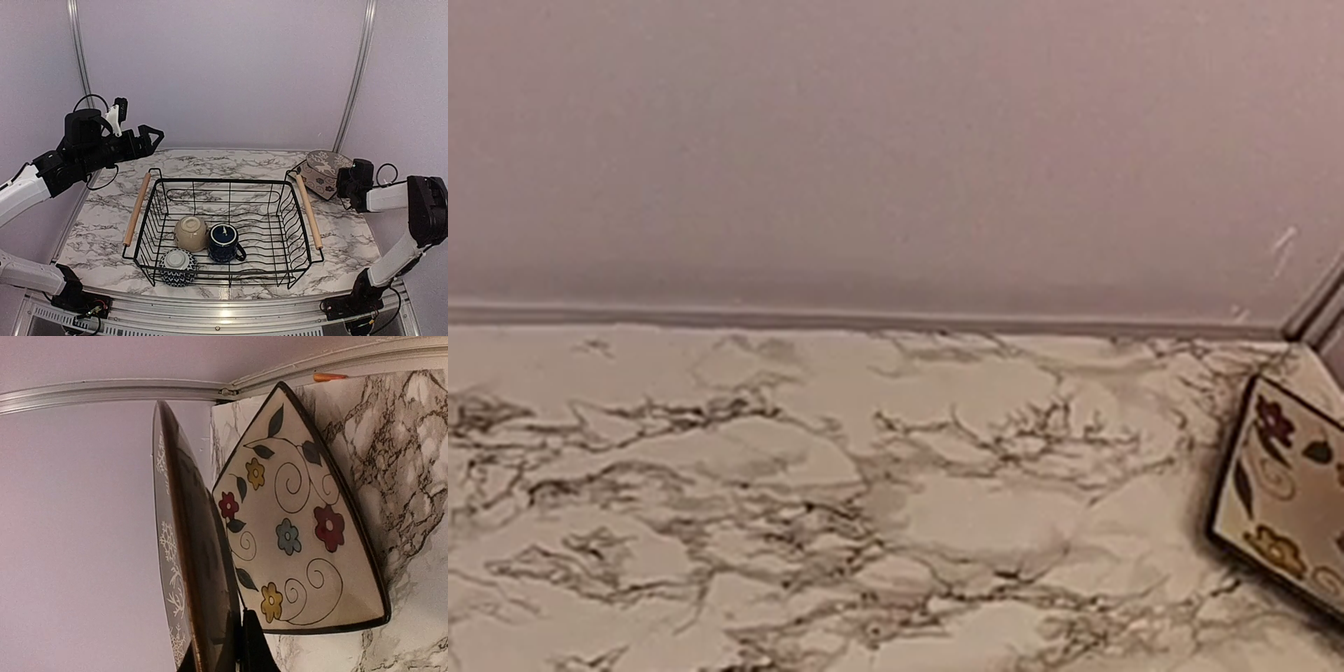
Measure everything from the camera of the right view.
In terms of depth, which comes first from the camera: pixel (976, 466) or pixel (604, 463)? Pixel (604, 463).
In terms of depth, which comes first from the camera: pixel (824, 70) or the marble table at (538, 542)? The marble table at (538, 542).
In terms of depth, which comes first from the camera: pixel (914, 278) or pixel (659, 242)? Pixel (659, 242).
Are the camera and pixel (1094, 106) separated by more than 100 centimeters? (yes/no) No.
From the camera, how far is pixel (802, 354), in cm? 66.9 centimeters.
